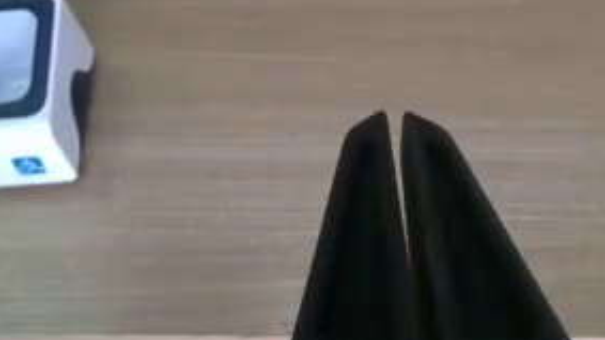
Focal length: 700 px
Who is nearer to the camera, the point at <99, 101> or the point at <251, 261>?
A. the point at <99, 101>
B. the point at <251, 261>
B

I need to know which is nearer the camera, the point at <379, 35> or the point at <52, 234>.
A. the point at <379, 35>
B. the point at <52, 234>
B

What is the true 3D distance from the point at <580, 131> to the point at <116, 52>?
A. 69 cm
B. 33 cm
B

